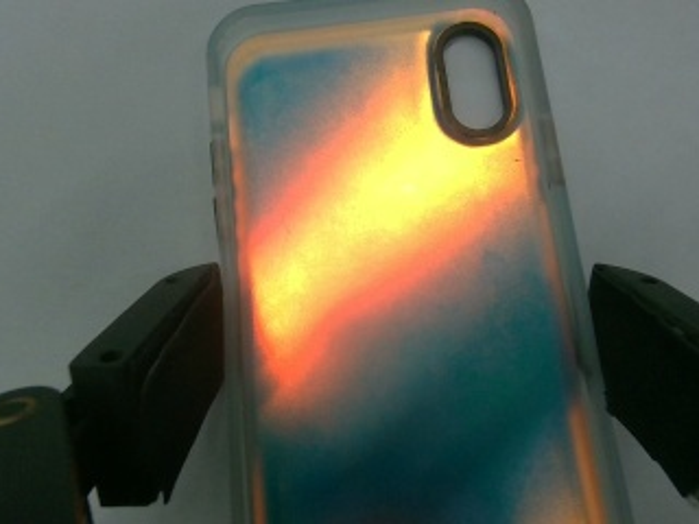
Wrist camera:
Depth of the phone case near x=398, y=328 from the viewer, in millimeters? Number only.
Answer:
88
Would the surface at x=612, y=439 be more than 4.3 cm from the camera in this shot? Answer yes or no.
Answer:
yes
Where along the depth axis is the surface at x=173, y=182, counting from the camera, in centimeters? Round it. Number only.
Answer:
12
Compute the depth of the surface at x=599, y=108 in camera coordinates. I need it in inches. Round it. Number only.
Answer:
5
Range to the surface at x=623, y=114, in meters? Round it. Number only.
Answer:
0.11
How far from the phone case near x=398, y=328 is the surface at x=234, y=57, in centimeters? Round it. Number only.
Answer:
7
